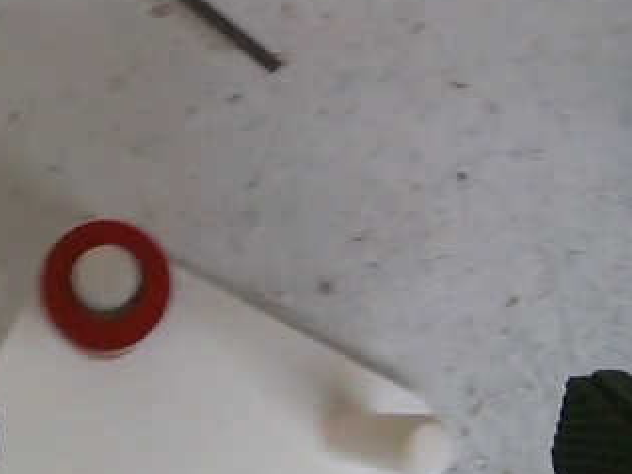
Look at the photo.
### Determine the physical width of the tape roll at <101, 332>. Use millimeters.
27 mm

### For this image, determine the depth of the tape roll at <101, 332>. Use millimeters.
169 mm

